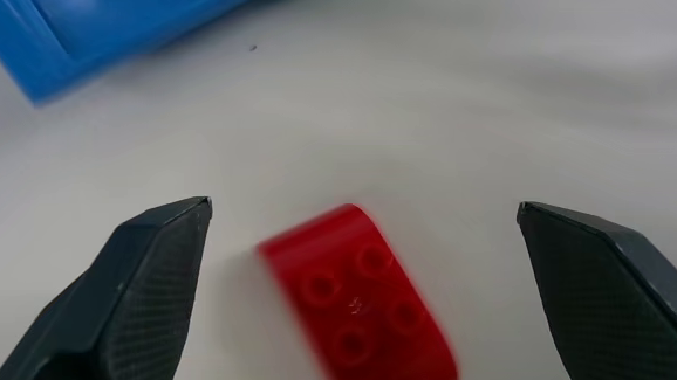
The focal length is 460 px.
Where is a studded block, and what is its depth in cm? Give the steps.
Position in the image: (363, 318)
Endpoints: (313, 346), (417, 292)
Size in pixels = sqrt((417 - 313)^2 + (346 - 292)^2) = 117 px
Physical size ≈ 2.9 cm
Depth = focal length * physical size / size in pixels = 460 * 2.9 / 117 = 11.4 cm
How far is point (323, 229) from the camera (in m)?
0.127
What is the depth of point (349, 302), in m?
0.114
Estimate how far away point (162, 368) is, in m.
0.074
